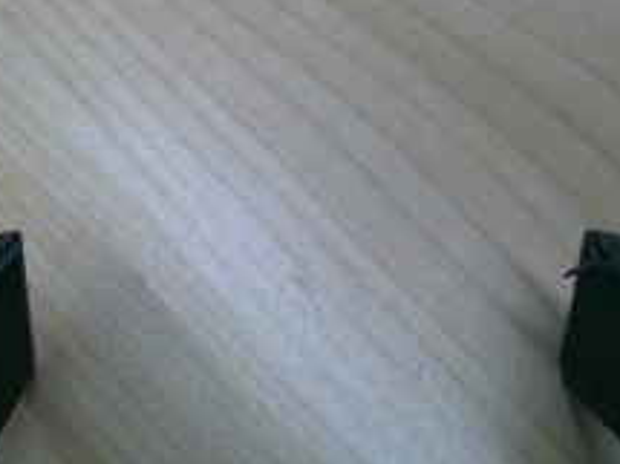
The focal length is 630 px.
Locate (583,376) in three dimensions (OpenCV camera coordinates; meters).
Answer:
(0.039, 0.021, 0.096)

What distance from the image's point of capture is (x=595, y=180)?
120mm

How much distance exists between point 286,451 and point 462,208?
0.171 feet

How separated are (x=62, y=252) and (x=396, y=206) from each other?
61 millimetres

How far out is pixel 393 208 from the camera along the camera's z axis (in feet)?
0.377

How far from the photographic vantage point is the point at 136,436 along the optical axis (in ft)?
0.315

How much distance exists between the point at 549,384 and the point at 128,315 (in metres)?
0.069

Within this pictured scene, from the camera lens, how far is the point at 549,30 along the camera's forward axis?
0.134 metres

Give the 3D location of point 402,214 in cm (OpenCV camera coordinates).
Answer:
(1.6, -0.3, 11.4)

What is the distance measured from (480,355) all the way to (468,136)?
0.137ft

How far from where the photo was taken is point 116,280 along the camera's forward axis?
0.106 m

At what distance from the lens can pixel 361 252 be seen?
0.364 feet

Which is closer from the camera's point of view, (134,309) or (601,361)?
(601,361)

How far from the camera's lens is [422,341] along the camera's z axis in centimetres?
10.5

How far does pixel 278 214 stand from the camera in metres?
0.113

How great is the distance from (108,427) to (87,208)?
0.039 metres

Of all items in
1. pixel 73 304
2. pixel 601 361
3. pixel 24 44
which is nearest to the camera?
pixel 601 361

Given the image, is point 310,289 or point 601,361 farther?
point 310,289

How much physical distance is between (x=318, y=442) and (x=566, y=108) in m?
0.079

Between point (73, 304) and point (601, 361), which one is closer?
point (601, 361)

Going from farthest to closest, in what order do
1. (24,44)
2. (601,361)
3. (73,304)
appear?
1. (24,44)
2. (73,304)
3. (601,361)

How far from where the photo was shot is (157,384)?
0.100 m

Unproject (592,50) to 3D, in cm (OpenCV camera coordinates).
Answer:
(5.7, -3.7, 13.2)
